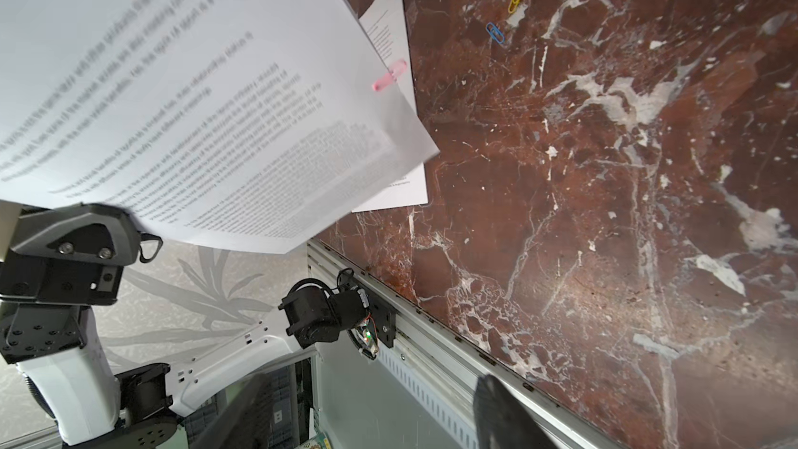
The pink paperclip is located 12.9cm from the end effector's fingertips.
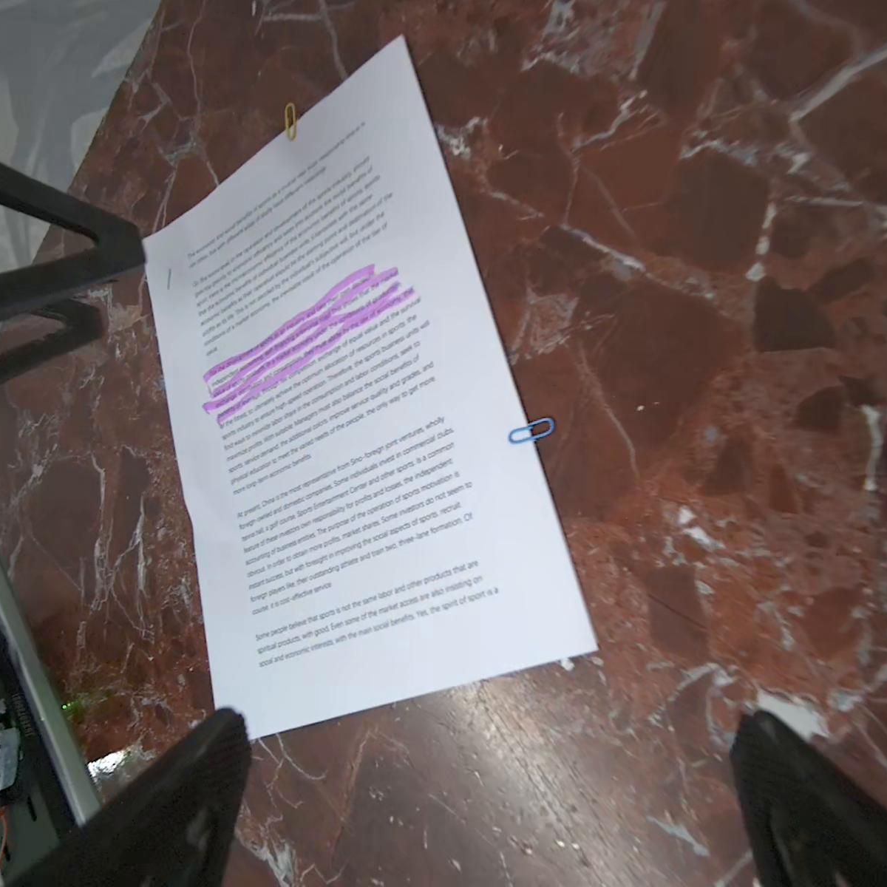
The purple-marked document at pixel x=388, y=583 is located 15.4cm from the end effector's fingertips.
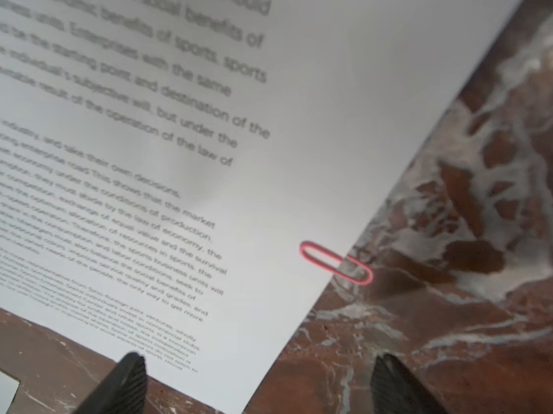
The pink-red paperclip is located 3.6cm from the end effector's fingertips.
